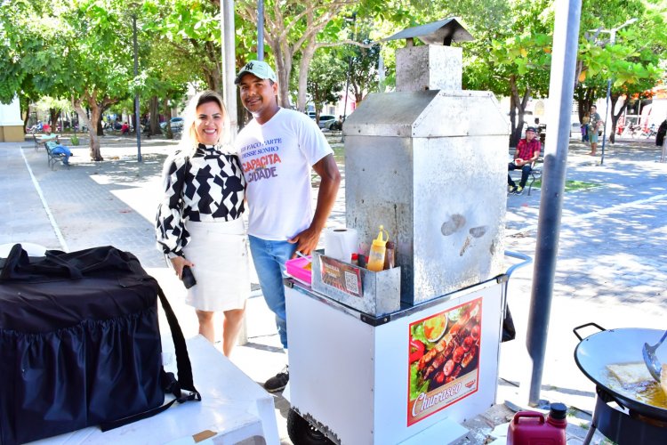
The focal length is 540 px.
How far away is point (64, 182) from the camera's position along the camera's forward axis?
1489 centimetres

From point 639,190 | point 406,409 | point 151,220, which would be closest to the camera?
point 406,409

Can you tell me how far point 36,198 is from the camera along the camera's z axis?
1220cm

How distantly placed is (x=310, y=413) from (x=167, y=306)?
99cm

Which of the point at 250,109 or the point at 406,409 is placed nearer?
the point at 406,409

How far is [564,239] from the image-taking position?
25.3ft

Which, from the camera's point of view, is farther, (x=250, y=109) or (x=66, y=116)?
(x=66, y=116)

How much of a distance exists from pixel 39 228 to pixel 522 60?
27.0 feet

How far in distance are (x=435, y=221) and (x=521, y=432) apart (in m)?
0.89

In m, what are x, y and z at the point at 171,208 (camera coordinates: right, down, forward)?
(-0.88, -0.08, 2.92)

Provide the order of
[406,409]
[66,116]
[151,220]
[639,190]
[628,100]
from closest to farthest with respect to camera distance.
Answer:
[406,409], [151,220], [639,190], [628,100], [66,116]

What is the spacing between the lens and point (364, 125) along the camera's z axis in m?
2.35

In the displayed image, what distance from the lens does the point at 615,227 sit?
846cm

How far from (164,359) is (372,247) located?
3.41ft

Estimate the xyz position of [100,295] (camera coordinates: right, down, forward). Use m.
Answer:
(-0.80, 0.25, 1.85)

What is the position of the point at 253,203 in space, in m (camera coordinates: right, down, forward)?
(-0.46, -0.11, 3.13)

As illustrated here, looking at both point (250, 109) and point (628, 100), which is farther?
point (628, 100)

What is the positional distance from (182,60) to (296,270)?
66.6 feet

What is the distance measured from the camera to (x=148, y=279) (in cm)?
201

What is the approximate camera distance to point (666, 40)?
768 cm

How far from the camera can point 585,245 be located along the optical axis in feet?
24.3

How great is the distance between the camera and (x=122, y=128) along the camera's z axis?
4347 cm

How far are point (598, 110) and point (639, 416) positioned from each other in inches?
1935
